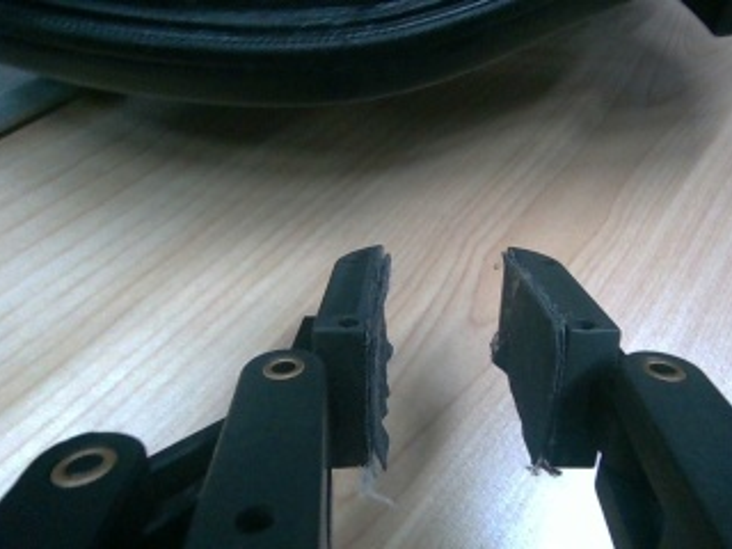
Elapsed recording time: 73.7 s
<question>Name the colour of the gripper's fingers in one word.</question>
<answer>Black</answer>
<question>Compute the depth of pixel (312, 408) in camera coordinates. In cm, please. Roughly is fine. Say it as you would aloud.</question>
<answer>Six centimetres.</answer>
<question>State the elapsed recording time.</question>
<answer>The elapsed recording time is 73.7 s.</answer>
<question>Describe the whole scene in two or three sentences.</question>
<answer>Two gripper fingers with worn, ragged inner pads reach in from the bottom of the view, held apart over a pale wood-grain surface. A large, dark object with a curved lower edge fills much of the top of the picture and casts a soft shadow.</answer>
<question>Which one's nearer, pixel (662, 21) or pixel (193, 353)?</question>
<answer>Pixel (193, 353).</answer>
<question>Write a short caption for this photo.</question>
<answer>An open robot gripper with frayed pads hovers over a wood-grain surface near a dark, curved object.</answer>
<question>Find the distance between the spot at (257, 44) and the camera. In cm, please. Roughly is fine. Say it as you would aloud.</question>
<answer>Twelve centimetres.</answer>
